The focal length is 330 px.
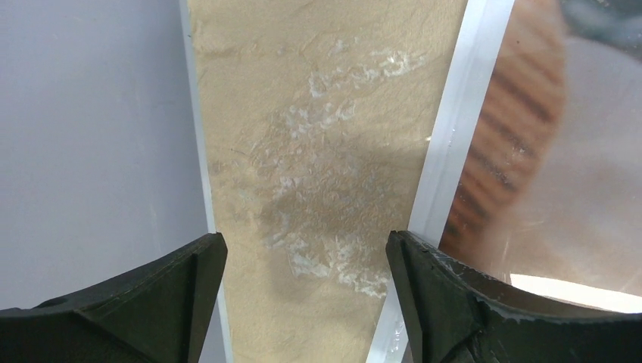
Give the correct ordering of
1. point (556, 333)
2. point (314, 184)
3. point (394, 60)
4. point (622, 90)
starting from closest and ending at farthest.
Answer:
1. point (556, 333)
2. point (622, 90)
3. point (394, 60)
4. point (314, 184)

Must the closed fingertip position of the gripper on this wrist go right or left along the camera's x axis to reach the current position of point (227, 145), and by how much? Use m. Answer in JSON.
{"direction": "left", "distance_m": 0.047}

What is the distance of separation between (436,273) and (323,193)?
76mm

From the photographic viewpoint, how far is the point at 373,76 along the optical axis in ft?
0.478

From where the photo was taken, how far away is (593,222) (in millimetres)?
120

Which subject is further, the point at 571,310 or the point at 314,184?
the point at 314,184

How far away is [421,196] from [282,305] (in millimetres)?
100

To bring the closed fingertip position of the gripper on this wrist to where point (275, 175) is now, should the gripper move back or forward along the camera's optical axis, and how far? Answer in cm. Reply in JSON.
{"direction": "forward", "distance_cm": 2.5}

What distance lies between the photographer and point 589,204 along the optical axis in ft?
0.391

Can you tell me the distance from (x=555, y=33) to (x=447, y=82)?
1.54 inches

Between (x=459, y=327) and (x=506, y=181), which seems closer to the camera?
(x=459, y=327)

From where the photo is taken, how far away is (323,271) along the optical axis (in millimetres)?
170

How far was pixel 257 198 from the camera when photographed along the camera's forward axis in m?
0.180

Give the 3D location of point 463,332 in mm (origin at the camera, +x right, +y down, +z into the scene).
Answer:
(35, 37, 81)

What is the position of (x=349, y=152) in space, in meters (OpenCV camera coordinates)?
(0.011, -0.015, 0.155)

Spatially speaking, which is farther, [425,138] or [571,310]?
[425,138]

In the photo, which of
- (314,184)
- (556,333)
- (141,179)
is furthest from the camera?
(141,179)

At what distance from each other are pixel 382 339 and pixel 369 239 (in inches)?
2.02

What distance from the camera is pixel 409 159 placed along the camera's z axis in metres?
0.144

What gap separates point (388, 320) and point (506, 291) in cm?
8.8

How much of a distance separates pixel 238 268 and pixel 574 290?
0.163 meters

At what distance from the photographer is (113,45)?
199mm

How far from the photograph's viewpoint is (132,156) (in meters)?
0.208

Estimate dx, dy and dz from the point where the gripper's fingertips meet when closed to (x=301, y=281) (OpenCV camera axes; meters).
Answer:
(-0.005, 0.028, 0.028)

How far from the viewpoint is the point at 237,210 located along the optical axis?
7.35 inches

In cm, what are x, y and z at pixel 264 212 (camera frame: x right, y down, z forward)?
(-3.4, 1.5, 17.9)

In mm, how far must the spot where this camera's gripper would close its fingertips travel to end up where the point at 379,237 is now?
34
